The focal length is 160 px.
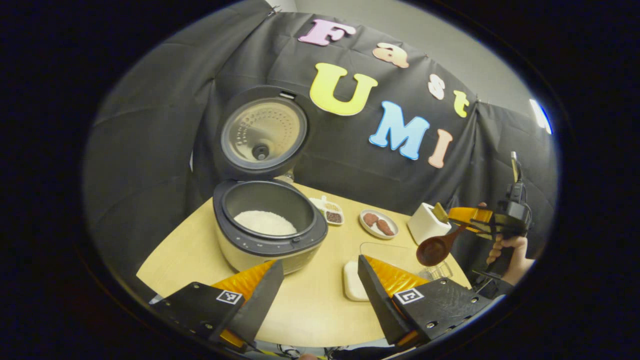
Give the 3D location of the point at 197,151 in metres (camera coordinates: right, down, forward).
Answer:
(-0.687, -0.209, 0.673)

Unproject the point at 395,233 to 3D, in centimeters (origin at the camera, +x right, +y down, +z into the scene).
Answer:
(33.2, 24.8, 63.1)

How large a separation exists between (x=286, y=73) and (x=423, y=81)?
2.841 ft

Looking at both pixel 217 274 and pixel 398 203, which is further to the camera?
pixel 398 203

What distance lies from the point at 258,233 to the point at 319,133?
26.23 inches

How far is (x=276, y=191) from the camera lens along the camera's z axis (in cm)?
41.4

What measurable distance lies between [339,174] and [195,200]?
0.91 m

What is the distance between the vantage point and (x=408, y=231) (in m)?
0.72

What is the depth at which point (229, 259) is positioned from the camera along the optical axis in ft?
0.83

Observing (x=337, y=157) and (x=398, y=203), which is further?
(x=398, y=203)

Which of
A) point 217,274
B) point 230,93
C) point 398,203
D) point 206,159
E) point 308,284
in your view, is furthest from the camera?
point 398,203

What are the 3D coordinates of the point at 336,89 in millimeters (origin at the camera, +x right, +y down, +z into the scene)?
(75, -550, 677)

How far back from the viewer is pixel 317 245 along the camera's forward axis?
0.29 m

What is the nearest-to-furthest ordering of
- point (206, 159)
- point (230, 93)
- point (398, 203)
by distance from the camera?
point (230, 93) → point (206, 159) → point (398, 203)

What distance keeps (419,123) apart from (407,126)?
10.7 cm

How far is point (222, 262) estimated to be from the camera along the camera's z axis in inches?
11.14

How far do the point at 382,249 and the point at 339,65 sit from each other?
100.5 centimetres

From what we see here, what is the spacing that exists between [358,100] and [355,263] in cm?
82.2

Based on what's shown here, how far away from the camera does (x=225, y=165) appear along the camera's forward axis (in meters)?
0.31

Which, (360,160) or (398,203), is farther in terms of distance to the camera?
(398,203)

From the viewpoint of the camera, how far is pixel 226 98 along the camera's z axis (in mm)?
593

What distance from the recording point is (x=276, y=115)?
1.030 ft

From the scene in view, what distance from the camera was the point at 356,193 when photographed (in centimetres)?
95.4
